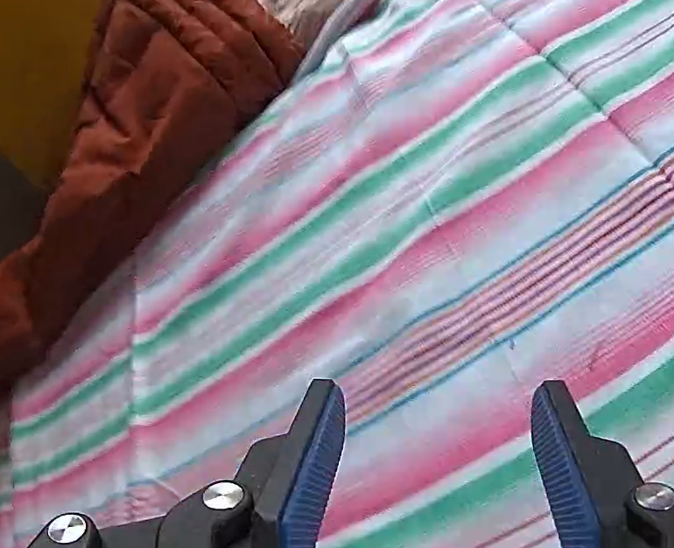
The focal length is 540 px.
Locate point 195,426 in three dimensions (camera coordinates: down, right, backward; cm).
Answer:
(8.7, -8.3, -29.4)

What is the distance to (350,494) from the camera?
0.217m

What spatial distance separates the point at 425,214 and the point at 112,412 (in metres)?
0.255

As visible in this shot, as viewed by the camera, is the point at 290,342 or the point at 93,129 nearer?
the point at 290,342

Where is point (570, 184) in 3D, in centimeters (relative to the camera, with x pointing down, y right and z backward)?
(-4.1, 10.5, -22.5)

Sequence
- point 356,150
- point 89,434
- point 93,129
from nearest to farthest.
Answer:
1. point 356,150
2. point 89,434
3. point 93,129

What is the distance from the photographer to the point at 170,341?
0.345 m

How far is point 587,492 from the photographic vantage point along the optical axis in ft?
0.254

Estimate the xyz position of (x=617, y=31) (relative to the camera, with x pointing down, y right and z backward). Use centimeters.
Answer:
(-13.7, 15.2, -24.9)

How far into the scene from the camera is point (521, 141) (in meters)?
0.253

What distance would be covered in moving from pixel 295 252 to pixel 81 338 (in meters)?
0.237

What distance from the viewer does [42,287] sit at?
16.75 inches

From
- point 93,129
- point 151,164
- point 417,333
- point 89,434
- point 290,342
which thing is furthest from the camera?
point 93,129

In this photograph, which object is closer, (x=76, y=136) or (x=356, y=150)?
(x=356, y=150)

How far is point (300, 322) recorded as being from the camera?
28.4 cm

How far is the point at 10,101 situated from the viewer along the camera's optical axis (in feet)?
2.658

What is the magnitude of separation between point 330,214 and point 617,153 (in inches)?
6.36

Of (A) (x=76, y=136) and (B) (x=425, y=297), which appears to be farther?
(A) (x=76, y=136)

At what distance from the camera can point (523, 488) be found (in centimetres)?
17.6

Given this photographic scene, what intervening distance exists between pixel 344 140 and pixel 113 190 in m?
0.201

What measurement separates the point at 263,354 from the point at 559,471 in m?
0.214

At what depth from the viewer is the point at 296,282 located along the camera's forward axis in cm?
30.0

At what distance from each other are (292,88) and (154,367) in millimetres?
241
